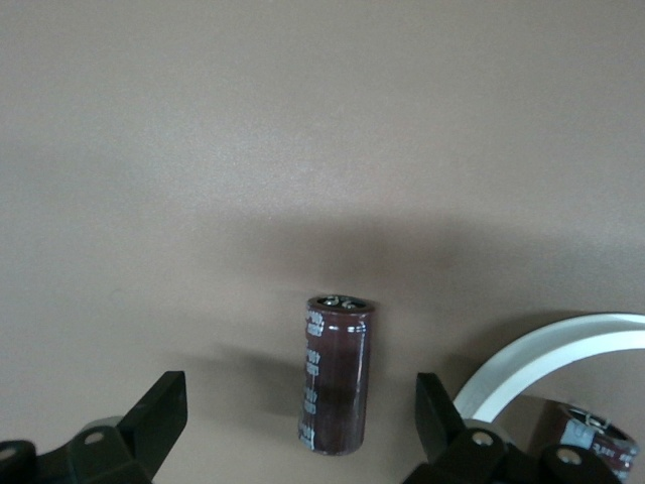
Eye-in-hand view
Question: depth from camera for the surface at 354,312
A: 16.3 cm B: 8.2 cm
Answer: A

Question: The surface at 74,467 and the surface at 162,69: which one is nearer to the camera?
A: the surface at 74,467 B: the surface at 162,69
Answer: A

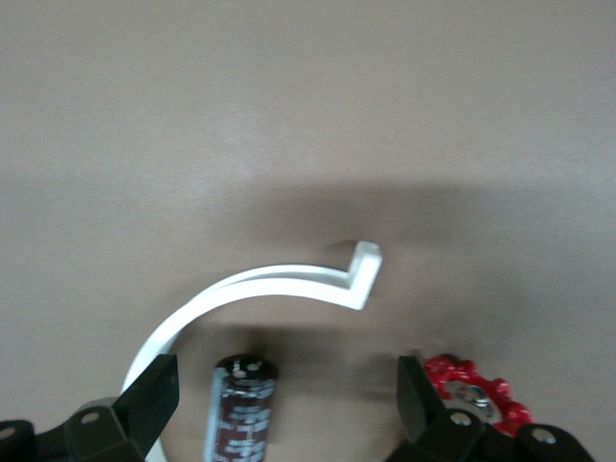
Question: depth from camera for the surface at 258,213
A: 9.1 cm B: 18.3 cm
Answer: B

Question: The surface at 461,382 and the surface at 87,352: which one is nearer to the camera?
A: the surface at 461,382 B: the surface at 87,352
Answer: A

